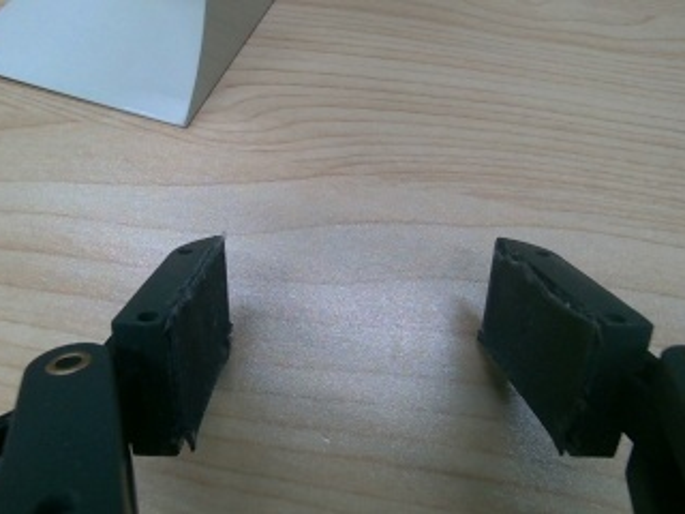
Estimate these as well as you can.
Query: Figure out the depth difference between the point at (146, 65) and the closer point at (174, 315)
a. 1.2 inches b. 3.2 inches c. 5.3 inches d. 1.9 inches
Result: b
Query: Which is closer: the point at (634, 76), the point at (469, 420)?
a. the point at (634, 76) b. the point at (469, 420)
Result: b
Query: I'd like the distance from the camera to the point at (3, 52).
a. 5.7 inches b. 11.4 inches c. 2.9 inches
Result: a
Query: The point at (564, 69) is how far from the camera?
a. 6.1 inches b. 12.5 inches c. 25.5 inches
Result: a
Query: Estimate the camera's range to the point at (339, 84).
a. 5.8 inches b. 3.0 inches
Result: a
